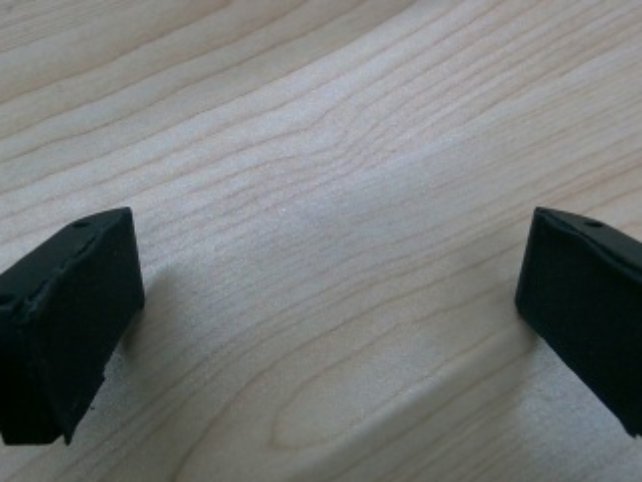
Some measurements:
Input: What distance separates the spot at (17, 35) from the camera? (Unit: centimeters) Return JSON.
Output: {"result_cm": 12.8}
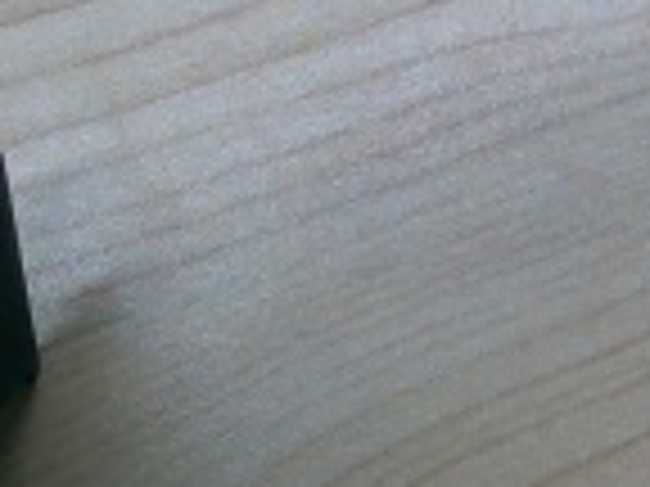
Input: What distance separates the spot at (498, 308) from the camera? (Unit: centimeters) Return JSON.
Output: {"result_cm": 9.8}
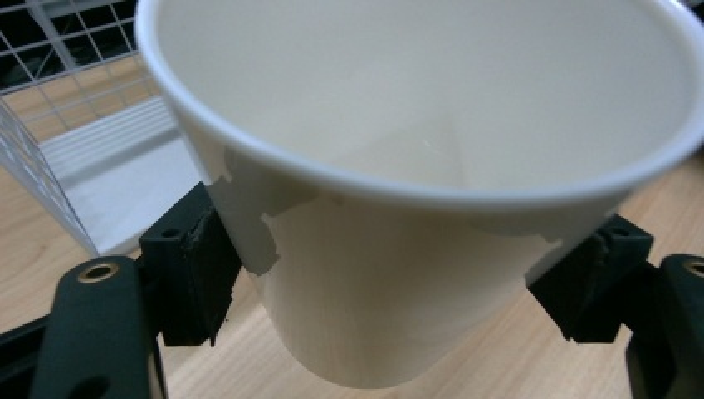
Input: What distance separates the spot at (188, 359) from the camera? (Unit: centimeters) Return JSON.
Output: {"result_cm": 20.0}
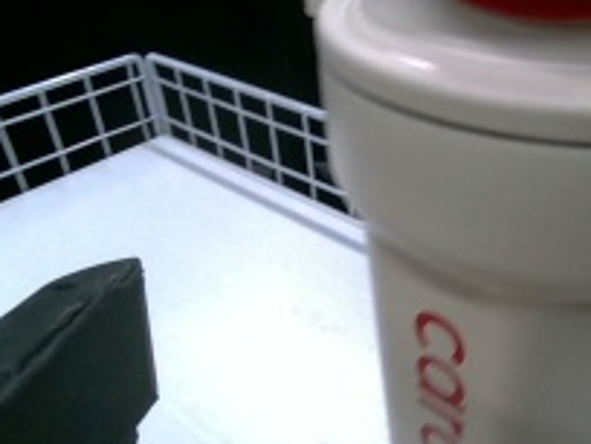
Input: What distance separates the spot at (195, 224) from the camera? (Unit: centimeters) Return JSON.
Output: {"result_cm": 30.5}
